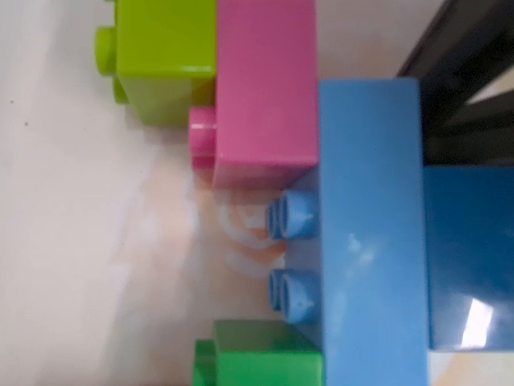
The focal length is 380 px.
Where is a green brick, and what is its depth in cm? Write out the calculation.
Position in the image: (156, 52)
Edges: (115, 19), (215, 19)
Size in pixels = 215 - 115 = 100 px
Physical size ≈ 2.2 cm
Distance = focal length × physical size / size in pixels = 380 × 2.2 / 100 = 8.4 cm
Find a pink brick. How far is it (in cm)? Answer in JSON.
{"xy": [266, 68], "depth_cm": 8.3}
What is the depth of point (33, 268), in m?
0.110
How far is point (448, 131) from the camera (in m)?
0.090
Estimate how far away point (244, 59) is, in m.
0.084
